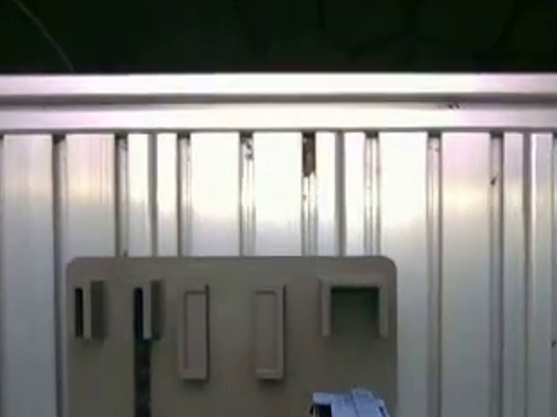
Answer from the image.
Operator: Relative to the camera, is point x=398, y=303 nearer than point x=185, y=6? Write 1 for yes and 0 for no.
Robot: 1
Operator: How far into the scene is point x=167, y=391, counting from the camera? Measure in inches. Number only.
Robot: 17.4
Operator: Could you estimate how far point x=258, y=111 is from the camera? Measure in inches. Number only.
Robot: 18.4
